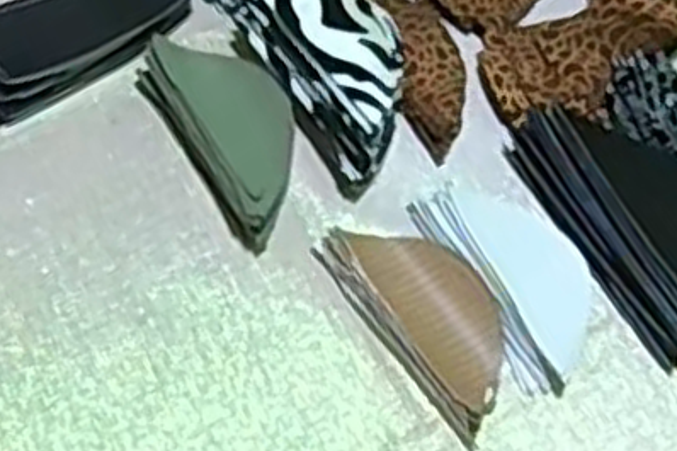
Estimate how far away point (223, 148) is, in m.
0.618
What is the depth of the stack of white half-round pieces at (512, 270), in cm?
62.5
